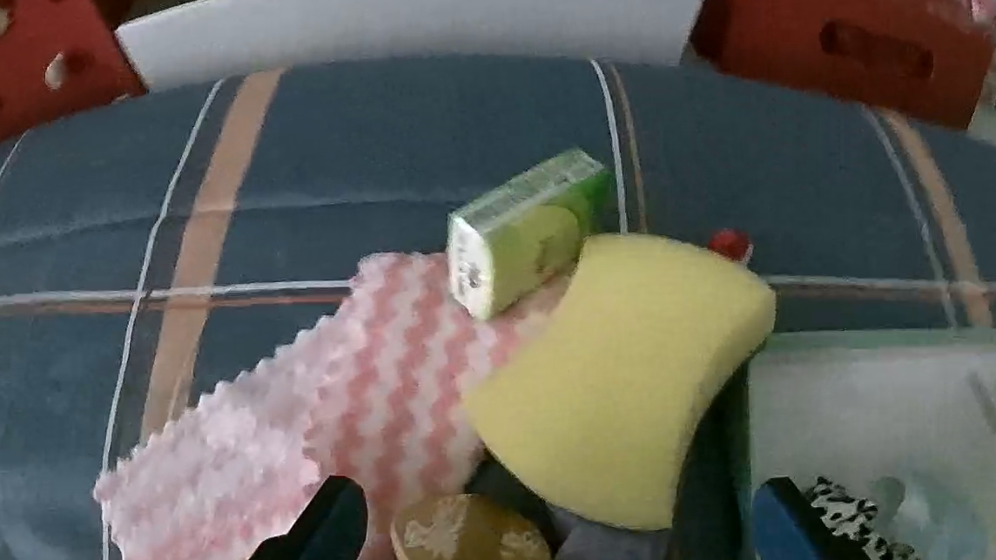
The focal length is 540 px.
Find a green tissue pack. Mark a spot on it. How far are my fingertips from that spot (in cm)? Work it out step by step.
Where the fingertips would meet: at (553, 478), depth ≈ 13.1 cm
Green tissue pack: at (521, 232), depth ≈ 17.8 cm
Ahead = object depth − fingertip depth = 17.8 − 13.1 = 4.7 cm
Right of the fingertips ≈ -1.1 cm
Down from the fingertips ≈ -7.1 cm
Straight-line distance = √(ahead² + right² + down²) = √(4.7² + (-1.1)² + (-7.1)²) = 8.6 cm
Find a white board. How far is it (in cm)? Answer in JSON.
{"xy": [410, 18], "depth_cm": 27.9}
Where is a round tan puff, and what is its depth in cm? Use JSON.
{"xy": [469, 554], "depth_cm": 15.6}
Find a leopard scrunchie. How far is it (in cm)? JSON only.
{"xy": [861, 524], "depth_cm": 16.3}
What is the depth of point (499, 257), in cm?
17.6
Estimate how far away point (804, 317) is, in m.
0.236
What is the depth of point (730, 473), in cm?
20.3
